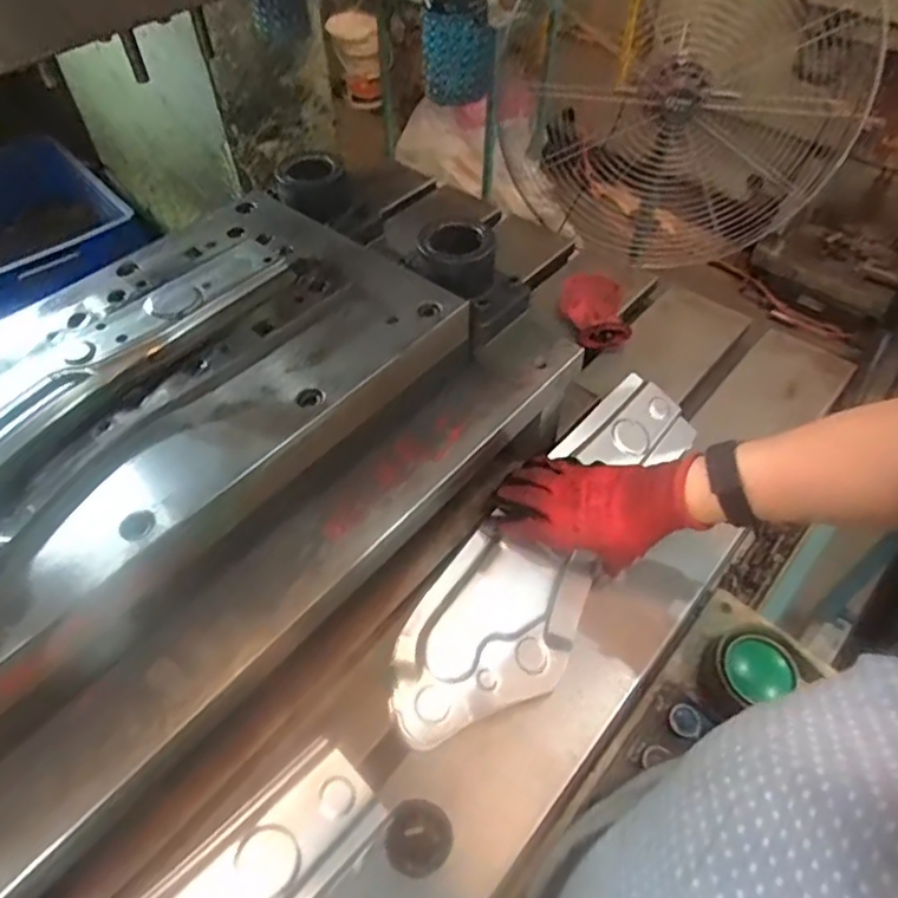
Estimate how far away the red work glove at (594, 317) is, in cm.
86.7
